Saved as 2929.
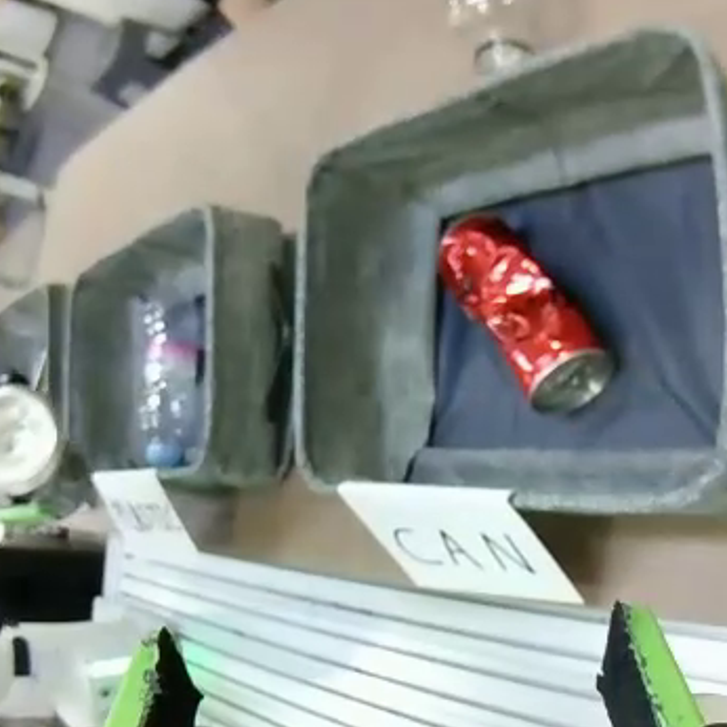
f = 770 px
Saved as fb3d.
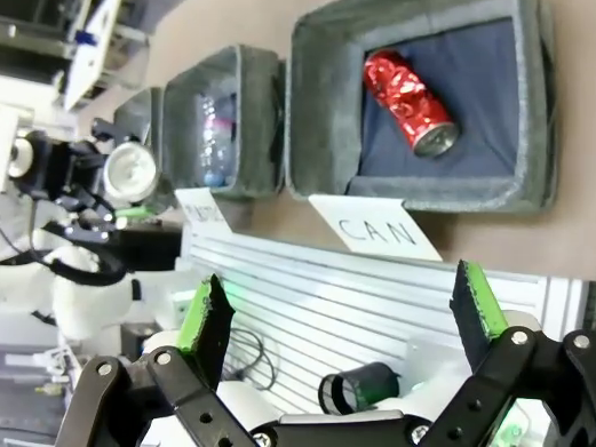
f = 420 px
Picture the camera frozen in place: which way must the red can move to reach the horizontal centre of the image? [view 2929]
Left.
